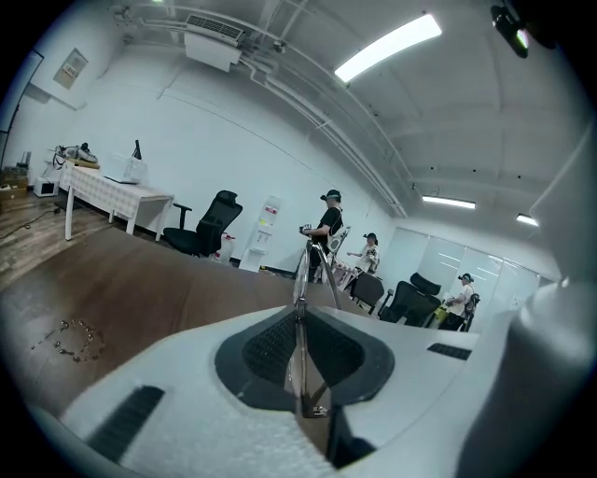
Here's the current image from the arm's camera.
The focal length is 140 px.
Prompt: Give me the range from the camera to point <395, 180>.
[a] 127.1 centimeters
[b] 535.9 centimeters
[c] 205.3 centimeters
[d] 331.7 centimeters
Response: [d] 331.7 centimeters

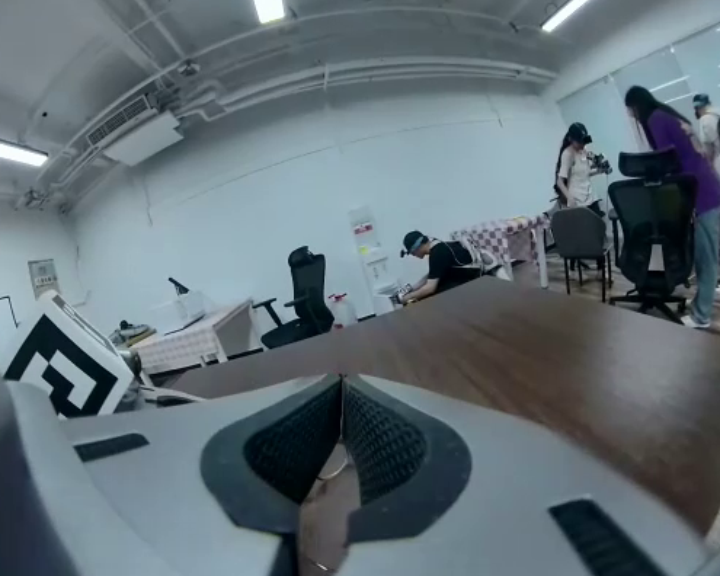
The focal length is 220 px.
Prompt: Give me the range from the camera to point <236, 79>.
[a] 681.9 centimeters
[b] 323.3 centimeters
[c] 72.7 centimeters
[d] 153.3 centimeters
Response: [d] 153.3 centimeters

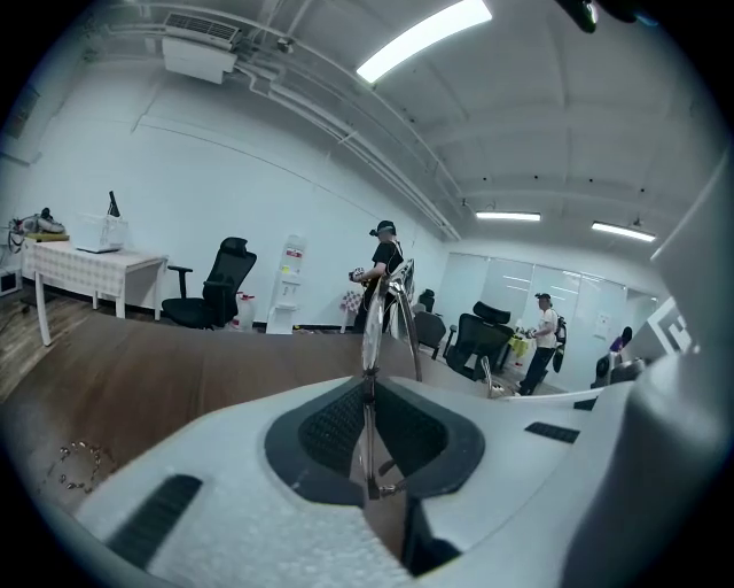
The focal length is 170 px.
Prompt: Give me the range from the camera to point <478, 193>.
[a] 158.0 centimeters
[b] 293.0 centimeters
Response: [b] 293.0 centimeters

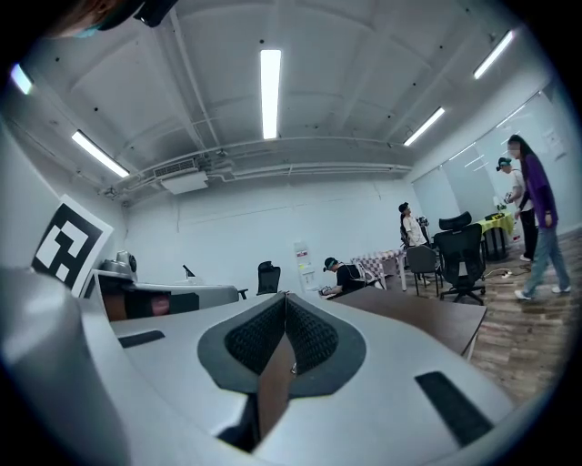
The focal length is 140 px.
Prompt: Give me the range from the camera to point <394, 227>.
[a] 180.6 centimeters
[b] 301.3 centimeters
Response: [b] 301.3 centimeters

